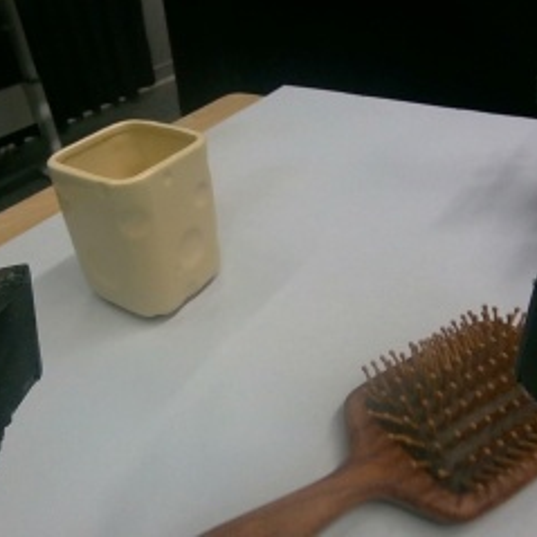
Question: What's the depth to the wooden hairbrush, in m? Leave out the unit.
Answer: 0.222

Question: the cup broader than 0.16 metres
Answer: No

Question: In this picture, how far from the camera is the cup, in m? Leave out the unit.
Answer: 0.282

